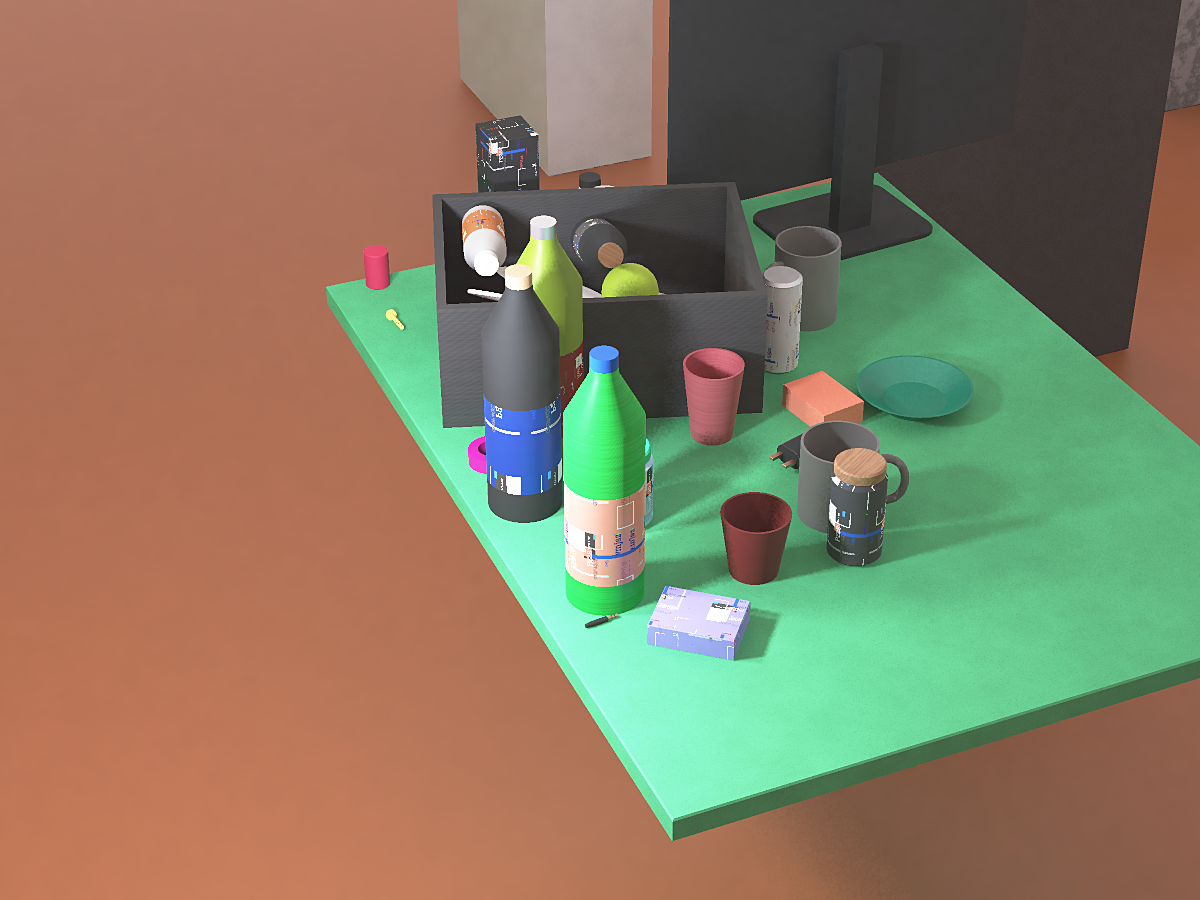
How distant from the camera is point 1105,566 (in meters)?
2.456

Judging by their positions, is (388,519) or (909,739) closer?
(909,739)

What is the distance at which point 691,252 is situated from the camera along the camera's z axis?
2.917m

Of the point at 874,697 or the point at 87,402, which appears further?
the point at 87,402

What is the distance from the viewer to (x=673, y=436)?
2680 millimetres

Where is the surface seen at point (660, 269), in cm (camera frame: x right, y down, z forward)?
(8.2, -24.3, 292.7)

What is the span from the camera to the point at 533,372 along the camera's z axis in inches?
95.20

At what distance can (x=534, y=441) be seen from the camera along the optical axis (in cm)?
246.9

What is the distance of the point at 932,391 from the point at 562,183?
218.0 centimetres

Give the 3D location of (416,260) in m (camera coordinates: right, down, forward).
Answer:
(-0.382, -0.395, 4.525)

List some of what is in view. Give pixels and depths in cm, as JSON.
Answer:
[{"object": "cup", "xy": [755, 535], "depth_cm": 237.8}, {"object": "bottle", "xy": [522, 403], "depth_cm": 243.8}]

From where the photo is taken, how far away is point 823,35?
2.934 metres

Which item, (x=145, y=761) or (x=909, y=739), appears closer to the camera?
(x=909, y=739)

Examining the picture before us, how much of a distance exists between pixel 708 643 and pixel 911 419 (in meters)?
0.526

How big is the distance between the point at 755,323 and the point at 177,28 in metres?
3.283

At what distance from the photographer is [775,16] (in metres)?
2.880

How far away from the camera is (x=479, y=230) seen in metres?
2.750

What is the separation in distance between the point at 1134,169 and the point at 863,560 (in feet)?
5.884
